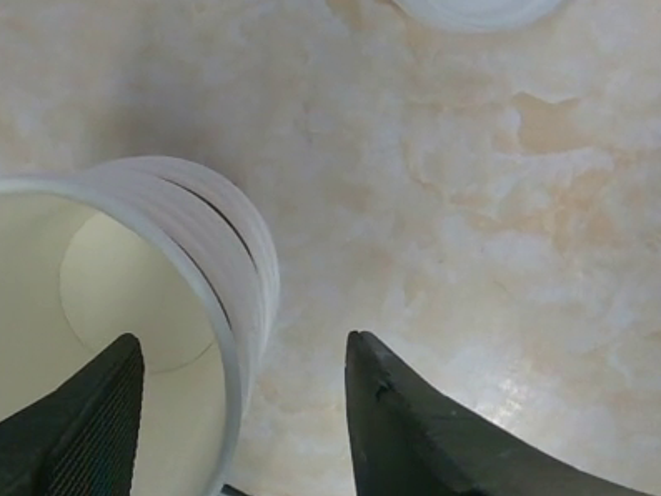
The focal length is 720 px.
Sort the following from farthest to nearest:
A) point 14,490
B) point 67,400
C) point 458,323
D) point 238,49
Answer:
1. point 458,323
2. point 238,49
3. point 67,400
4. point 14,490

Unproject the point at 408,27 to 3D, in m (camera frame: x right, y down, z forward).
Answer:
(0.036, -0.105, 0.350)

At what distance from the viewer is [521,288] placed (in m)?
0.374

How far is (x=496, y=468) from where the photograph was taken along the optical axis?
0.081 metres

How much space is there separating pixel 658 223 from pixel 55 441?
0.346 m

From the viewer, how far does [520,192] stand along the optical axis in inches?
14.40

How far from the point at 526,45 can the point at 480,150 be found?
0.173 ft

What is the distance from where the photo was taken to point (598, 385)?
1.260 ft

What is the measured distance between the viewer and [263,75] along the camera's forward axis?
0.352 meters

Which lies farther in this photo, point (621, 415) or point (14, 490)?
point (621, 415)

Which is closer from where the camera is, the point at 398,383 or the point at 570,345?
the point at 398,383

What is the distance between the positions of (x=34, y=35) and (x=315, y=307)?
0.646 feet

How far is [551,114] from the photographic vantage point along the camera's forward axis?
0.360 m

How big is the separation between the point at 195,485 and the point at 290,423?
0.227 metres

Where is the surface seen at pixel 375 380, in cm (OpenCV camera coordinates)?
(0.7, 2.1, 11.6)

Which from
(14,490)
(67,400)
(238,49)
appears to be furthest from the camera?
(238,49)

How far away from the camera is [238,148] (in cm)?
35.7

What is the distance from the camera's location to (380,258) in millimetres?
369

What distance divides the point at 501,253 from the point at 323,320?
9.5 centimetres

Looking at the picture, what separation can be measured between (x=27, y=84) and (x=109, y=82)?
1.66 inches

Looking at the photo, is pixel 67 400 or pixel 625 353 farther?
pixel 625 353

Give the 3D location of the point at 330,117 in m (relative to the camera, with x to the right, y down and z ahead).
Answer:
(-0.001, -0.064, 0.356)

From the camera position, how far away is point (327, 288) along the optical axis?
371 mm
